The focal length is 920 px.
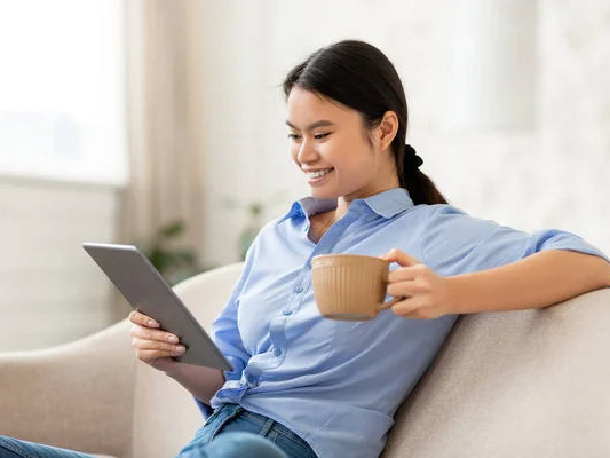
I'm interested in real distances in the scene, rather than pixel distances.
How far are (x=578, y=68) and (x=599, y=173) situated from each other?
39 centimetres

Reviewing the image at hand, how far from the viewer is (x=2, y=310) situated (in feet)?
12.2

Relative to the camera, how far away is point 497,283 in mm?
1236

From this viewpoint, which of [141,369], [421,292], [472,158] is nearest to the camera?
[421,292]

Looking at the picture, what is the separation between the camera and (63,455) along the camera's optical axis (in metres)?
1.40

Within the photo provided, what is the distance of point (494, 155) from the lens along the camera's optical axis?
11.6ft

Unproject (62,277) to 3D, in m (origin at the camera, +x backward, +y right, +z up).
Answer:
(-4.02, -1.05, -0.21)

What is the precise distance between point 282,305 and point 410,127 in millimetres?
2330

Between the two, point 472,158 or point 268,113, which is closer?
point 472,158

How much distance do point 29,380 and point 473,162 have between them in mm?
2084

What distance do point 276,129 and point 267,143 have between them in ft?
0.28

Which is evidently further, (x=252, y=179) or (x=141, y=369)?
(x=252, y=179)

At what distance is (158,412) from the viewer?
205cm

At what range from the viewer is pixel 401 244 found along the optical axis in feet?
4.77

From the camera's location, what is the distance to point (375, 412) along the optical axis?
142cm

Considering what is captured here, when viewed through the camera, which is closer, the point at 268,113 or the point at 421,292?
the point at 421,292

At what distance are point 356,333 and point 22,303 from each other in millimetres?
2712

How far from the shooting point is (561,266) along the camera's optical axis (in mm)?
1260

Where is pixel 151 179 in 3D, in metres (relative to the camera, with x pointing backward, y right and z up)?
(-4.40, -0.73, 0.24)

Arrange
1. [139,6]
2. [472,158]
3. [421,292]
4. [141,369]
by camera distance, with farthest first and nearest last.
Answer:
[139,6], [472,158], [141,369], [421,292]

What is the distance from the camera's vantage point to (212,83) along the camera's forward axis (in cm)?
457

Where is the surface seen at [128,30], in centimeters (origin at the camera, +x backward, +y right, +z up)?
(-425, -81, 91)

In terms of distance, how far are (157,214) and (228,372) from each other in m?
2.88
